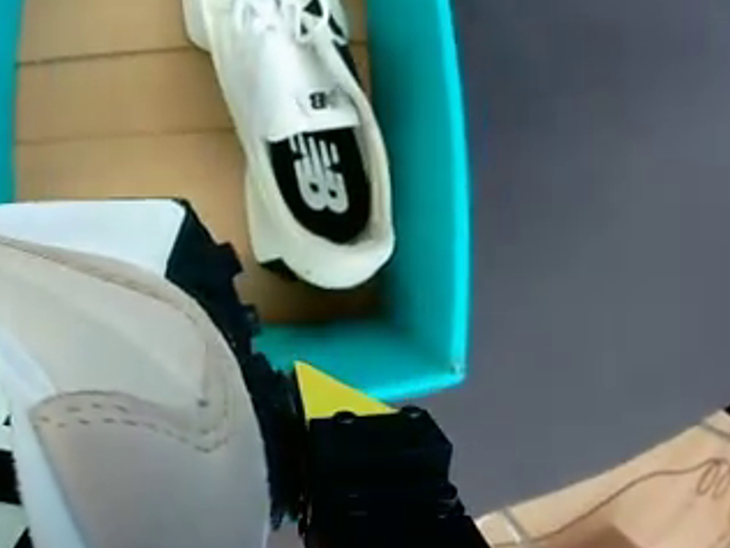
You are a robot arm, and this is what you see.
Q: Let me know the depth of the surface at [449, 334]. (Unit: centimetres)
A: That's 25.9 centimetres.
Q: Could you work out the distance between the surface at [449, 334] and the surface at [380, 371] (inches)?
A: Best guess: 1.7 inches.
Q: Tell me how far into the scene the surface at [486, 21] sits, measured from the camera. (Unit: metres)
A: 0.377 metres or so.
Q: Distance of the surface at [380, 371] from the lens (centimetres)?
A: Depth: 27.0 centimetres.
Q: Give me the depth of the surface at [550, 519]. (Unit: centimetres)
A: I'd estimate 151.3 centimetres.
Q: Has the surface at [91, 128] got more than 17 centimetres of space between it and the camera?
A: Yes.
